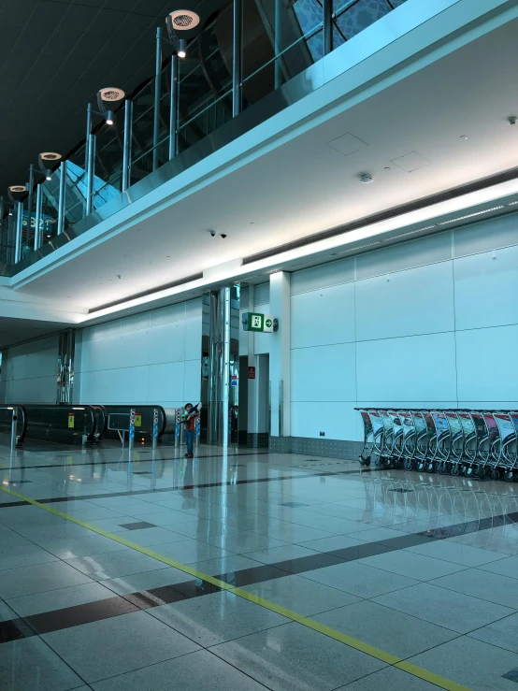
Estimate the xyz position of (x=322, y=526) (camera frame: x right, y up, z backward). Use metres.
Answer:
(0.68, -1.95, -6.21)

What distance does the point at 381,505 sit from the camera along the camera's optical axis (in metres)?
7.53

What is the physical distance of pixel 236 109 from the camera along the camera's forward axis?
11484 mm

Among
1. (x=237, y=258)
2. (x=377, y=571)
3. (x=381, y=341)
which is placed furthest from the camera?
(x=237, y=258)

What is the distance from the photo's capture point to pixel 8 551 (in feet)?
16.6

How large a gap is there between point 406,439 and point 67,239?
1177 centimetres

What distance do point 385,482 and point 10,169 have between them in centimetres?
2322

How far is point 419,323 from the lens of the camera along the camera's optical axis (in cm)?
1255

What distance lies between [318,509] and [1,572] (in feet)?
12.9

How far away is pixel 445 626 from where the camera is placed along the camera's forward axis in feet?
11.2

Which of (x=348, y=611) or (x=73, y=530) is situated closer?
(x=348, y=611)

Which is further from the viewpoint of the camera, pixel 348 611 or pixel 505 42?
pixel 505 42

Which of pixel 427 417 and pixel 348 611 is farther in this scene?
pixel 427 417

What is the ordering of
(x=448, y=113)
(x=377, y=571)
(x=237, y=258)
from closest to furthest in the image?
(x=377, y=571), (x=448, y=113), (x=237, y=258)

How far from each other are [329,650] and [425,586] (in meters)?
1.40

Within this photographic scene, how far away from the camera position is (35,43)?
16156mm

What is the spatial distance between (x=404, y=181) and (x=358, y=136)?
2.23m

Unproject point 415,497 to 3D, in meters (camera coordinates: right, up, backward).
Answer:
(2.21, -2.15, -8.14)

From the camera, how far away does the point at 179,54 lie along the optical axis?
1367 centimetres

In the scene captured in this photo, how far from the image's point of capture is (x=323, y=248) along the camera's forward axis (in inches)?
549

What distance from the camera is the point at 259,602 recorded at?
3.78 m

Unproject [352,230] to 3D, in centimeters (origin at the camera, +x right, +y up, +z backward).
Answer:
(216, 264, -1326)

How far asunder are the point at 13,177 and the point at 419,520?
26.2 m
